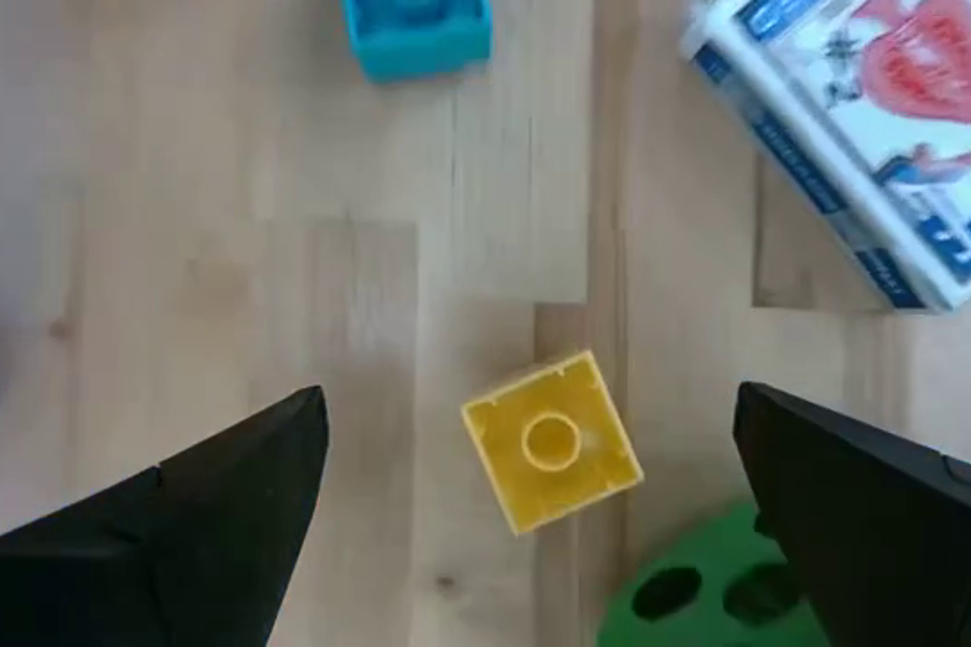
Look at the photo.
Does the green die at x=709, y=584 lie on the left-hand or right-hand side of the gripper?
Answer: right
How far forward, along the gripper's axis, is the green die at x=709, y=584 from the tips of the jaws in inches? No need to be exact. Leave out the unit.
Answer: 1
Teleop check — nudging the hand 0.5 in forward, would it still be short of the yellow block at x=551, y=443? (yes/no)
Answer: yes
For the hand to aim right at the yellow block at x=551, y=443, up or down according to its camera?
Answer: down
